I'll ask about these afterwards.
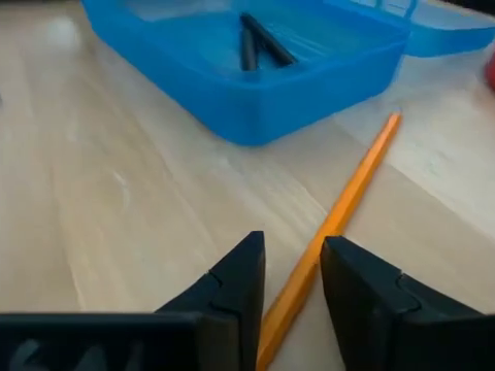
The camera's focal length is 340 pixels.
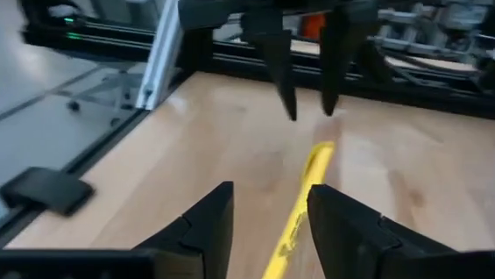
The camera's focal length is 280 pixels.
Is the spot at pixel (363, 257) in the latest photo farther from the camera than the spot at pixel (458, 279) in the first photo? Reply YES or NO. NO
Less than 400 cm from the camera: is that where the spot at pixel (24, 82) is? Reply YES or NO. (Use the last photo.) YES
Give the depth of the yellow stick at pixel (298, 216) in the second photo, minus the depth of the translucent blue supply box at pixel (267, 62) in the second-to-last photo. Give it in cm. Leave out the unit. -5.1
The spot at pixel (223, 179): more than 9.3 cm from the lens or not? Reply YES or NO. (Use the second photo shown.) YES
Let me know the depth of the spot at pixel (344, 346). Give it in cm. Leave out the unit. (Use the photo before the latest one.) 8.4
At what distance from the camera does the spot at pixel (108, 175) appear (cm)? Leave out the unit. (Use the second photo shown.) 20.3
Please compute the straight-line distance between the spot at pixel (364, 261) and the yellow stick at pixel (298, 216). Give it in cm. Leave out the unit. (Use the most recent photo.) 12.0
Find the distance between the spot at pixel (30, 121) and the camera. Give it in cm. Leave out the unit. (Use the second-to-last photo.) 17.8
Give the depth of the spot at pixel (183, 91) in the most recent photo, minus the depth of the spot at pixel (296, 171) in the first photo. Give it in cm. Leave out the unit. 16.2
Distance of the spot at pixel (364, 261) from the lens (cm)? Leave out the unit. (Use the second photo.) 6.5
